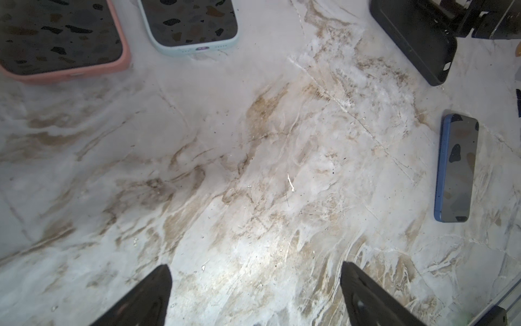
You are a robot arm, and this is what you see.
<question>Would turning the camera left swing it away from or toward the phone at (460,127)?</question>
<answer>Away from</answer>
<question>Fill the blank with right or left so the sentence is correct for the camera view: 'The gripper is not to the ___ of the phone.'</question>
<answer>Right</answer>
<question>Does hugging the right side of the frame give less or more clearance from the pink case at (51,77) than hugging the left side?</question>
<answer>More</answer>
<question>Sweeping your eyes across from the right edge, would the pink case at (51,77) be seen after or before the midpoint?</question>
<answer>After</answer>
